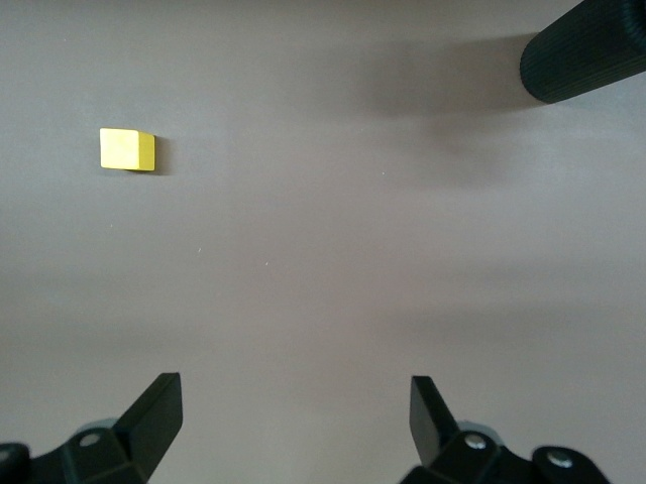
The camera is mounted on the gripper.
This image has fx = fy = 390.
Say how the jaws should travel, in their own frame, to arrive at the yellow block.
9.3 in to the left, 5.5 in up and 13.6 in forward
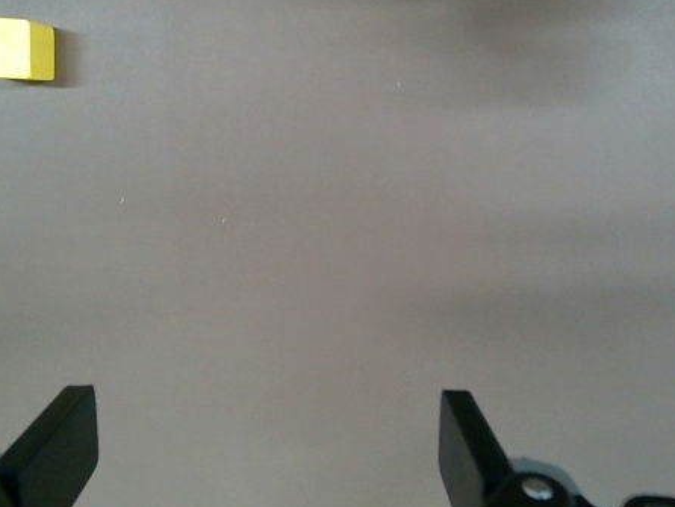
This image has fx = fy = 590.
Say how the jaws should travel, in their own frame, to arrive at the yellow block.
9.3 in to the left, 5.6 in up and 13.5 in forward
